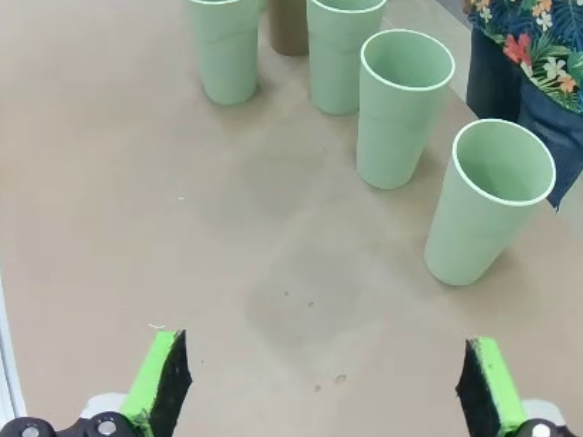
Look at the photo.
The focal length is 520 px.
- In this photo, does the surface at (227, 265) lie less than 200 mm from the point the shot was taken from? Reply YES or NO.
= NO.
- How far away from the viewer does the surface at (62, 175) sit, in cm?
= 57.3
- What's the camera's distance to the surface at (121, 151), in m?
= 0.594
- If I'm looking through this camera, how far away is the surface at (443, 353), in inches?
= 18.2
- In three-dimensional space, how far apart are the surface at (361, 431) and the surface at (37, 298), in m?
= 0.349
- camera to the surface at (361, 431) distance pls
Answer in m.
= 0.424
